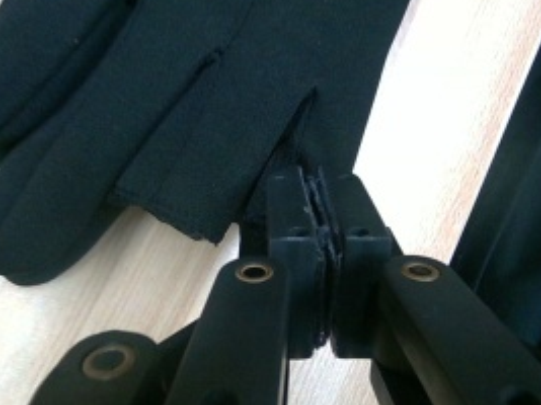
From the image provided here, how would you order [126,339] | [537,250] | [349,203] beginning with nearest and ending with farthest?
[126,339]
[349,203]
[537,250]

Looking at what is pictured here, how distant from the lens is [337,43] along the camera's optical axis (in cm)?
14.1

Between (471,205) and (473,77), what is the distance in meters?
0.051

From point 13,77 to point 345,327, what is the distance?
0.354 ft

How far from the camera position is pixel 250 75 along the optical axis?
0.454ft

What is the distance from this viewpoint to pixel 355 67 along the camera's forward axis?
14.4 cm

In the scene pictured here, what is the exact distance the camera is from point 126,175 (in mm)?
127

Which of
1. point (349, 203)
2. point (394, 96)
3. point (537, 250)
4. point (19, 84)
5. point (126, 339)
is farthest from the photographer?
point (537, 250)

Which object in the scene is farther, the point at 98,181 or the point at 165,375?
the point at 98,181

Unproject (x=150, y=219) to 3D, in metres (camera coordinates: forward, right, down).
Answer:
(0.140, -0.038, 0.006)

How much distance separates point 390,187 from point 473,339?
10.6cm

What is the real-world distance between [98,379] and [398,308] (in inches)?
1.78

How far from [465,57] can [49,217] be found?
0.524ft

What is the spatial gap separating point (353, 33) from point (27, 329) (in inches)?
5.36

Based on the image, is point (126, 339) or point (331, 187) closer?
point (126, 339)

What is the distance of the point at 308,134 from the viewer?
0.449 ft

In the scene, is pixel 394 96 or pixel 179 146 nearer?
pixel 179 146

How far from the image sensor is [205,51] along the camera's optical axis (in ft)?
0.449

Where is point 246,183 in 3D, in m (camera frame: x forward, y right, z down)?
(0.123, -0.007, -0.005)

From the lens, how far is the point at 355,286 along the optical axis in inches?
3.33

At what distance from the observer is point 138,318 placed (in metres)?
0.137

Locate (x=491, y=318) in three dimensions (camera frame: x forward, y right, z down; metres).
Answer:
(0.064, 0.033, 0.017)

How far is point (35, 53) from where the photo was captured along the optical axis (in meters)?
0.121
